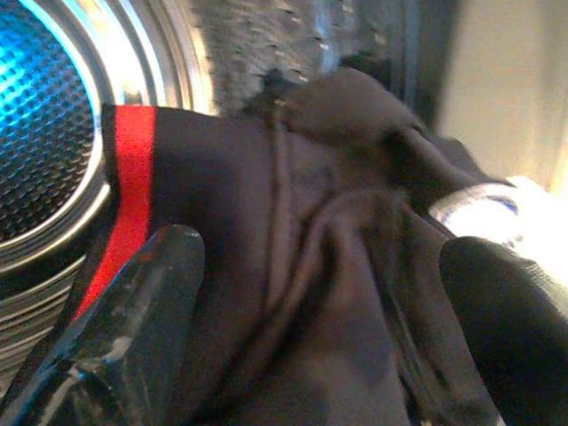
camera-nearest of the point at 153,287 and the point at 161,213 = The point at 153,287
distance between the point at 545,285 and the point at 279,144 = 13.7 cm
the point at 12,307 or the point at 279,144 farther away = The point at 12,307
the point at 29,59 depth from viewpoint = 43.6 cm
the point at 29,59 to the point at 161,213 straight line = 40.6 cm
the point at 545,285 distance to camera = 6.7 cm
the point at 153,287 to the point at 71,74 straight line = 49.4 cm
